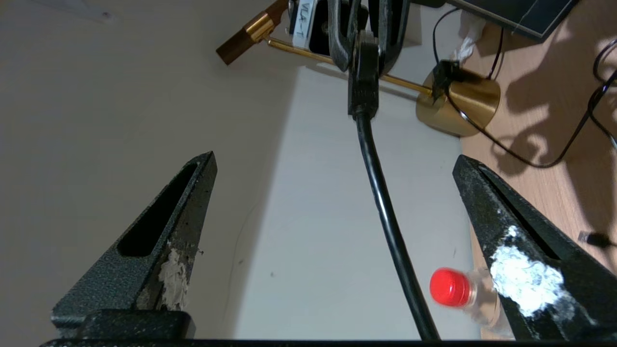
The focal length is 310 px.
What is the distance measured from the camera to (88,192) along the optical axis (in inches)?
17.96

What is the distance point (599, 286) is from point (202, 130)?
54.9cm

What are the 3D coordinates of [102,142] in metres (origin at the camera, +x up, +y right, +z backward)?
(0.053, -0.323, -0.490)

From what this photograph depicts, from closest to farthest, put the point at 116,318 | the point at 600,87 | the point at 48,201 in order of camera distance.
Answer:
the point at 116,318, the point at 600,87, the point at 48,201

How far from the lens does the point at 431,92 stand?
24.65 inches

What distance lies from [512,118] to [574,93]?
0.365 ft

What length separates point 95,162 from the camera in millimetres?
476

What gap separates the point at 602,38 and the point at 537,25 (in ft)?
0.335

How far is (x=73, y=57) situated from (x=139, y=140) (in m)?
0.198

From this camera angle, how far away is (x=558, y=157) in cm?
44.7

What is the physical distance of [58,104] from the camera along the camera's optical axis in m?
0.496

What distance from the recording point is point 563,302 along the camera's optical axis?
0.068 metres

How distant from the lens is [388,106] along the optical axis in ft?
2.257

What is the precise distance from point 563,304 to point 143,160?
535 millimetres

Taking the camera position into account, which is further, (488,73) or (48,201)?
(488,73)

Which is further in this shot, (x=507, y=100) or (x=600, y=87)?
(x=507, y=100)

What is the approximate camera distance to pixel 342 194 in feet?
1.848

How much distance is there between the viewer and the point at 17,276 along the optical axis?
0.396m

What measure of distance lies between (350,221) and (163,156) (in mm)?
329

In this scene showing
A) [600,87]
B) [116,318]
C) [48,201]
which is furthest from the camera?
[48,201]

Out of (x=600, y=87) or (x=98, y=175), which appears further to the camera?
(x=98, y=175)

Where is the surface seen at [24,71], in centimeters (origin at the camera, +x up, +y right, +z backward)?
(17.1, -45.8, -50.4)

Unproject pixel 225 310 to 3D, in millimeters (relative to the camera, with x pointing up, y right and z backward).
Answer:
(-188, -115, -438)
